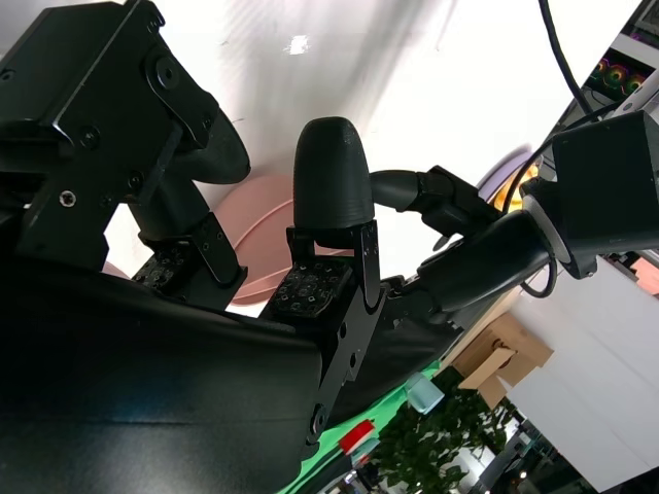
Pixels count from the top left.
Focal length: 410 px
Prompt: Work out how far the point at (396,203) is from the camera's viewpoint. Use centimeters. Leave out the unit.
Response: 29.0

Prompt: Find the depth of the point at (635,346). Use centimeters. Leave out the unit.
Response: 203.3

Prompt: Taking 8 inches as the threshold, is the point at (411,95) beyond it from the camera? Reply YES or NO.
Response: YES

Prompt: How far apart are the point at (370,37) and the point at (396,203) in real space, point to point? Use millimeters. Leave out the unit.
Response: 126

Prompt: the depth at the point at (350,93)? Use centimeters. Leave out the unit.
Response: 32.8

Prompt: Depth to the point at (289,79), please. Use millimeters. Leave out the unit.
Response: 276

